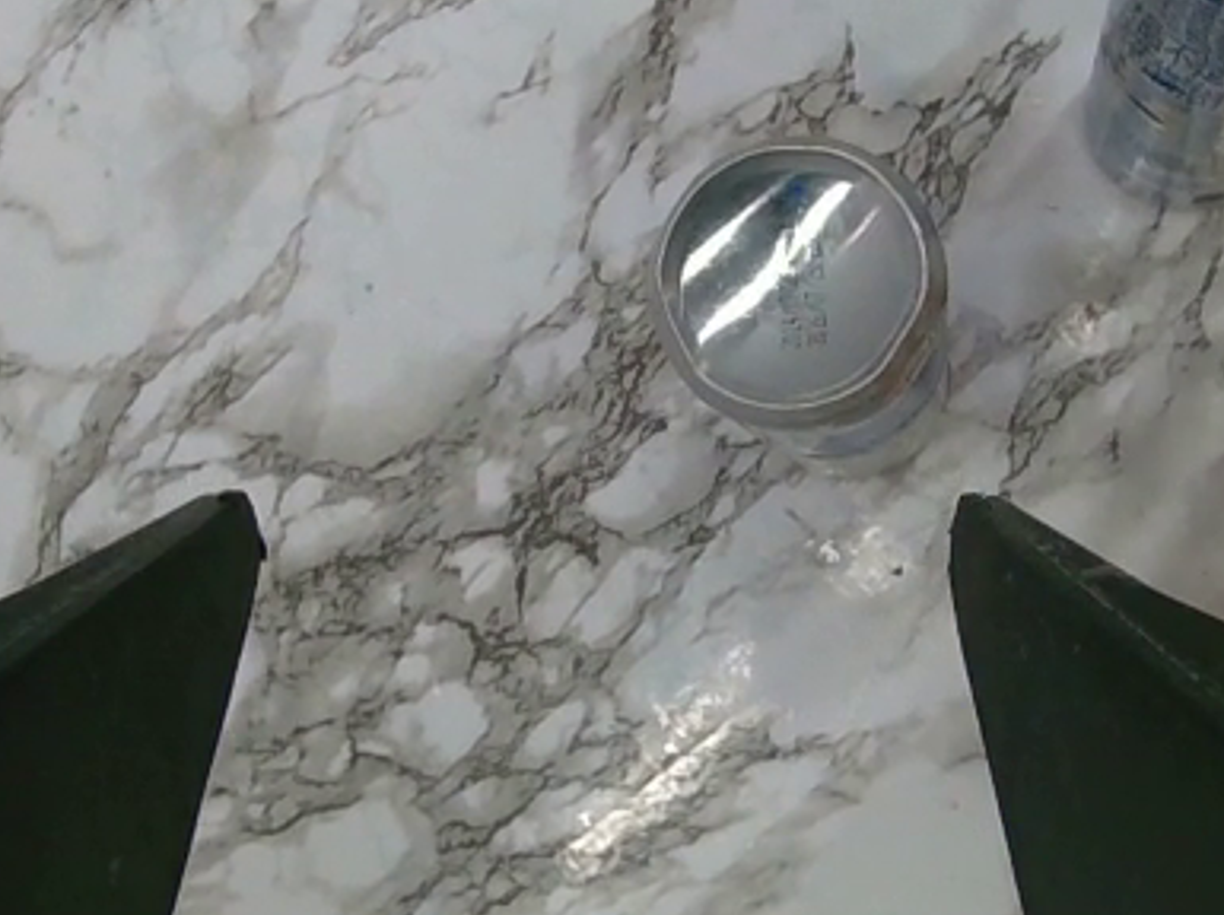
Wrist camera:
the silver lid at <802, 265> width (mm) ... 50
camera range to the silver lid at <802, 265> (mm) ... 212
